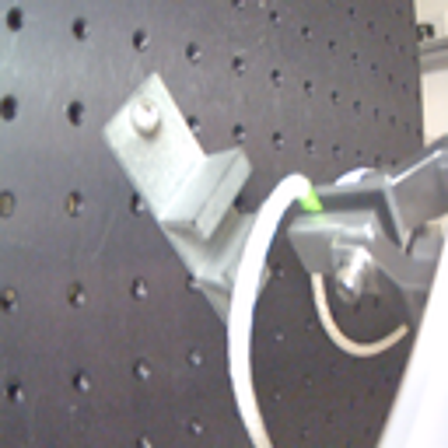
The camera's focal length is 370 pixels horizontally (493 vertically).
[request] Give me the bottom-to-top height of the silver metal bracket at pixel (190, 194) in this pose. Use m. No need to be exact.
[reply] 0.03 metres.
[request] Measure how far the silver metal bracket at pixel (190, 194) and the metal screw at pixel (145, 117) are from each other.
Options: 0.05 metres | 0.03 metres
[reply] 0.03 metres
